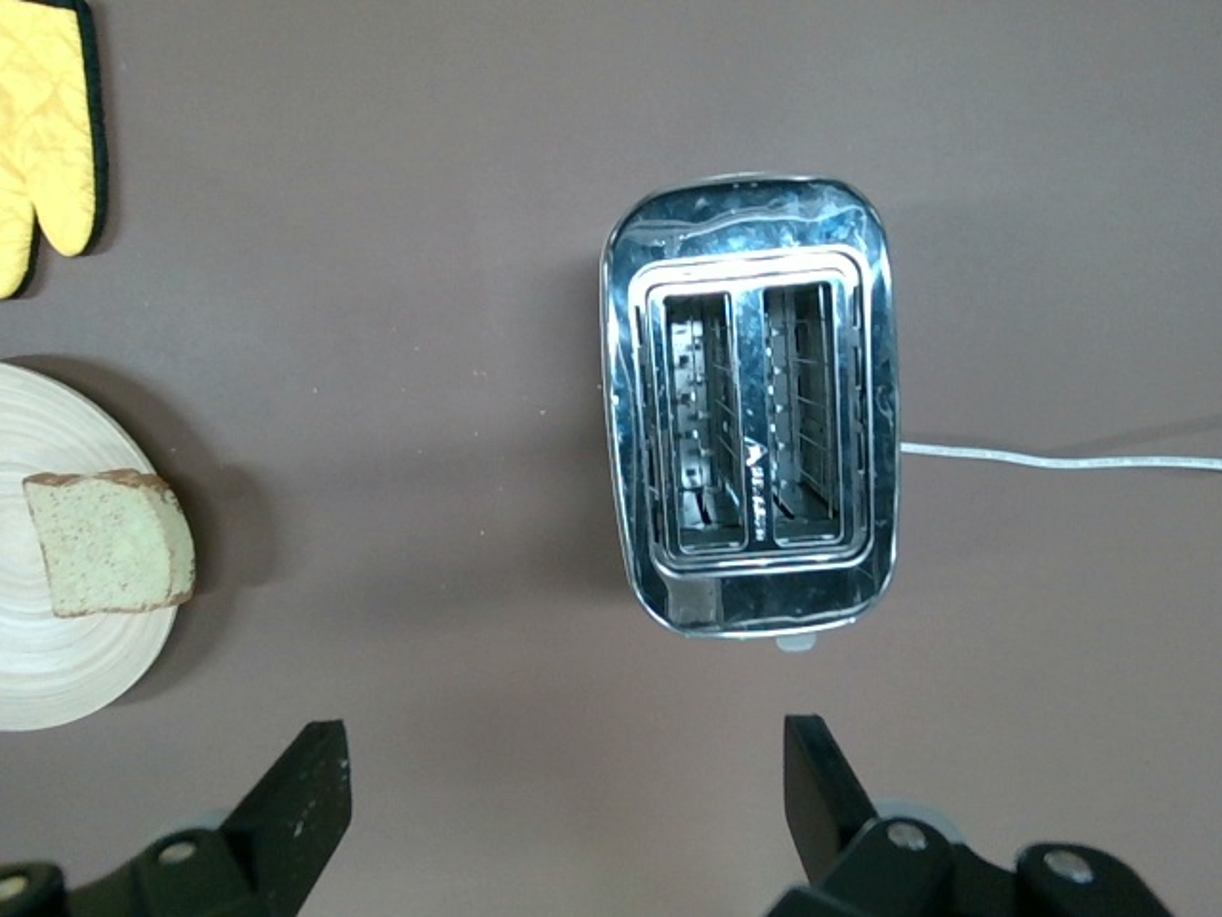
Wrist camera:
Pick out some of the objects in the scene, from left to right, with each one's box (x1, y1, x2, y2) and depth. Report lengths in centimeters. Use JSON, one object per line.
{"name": "yellow oven mitt", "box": [0, 0, 107, 298], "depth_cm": 54.2}
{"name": "white plate", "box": [0, 363, 176, 730], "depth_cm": 60.6}
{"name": "bread slice", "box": [23, 470, 195, 617], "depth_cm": 56.6}
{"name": "silver metal toaster", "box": [601, 176, 899, 638], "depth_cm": 38.8}

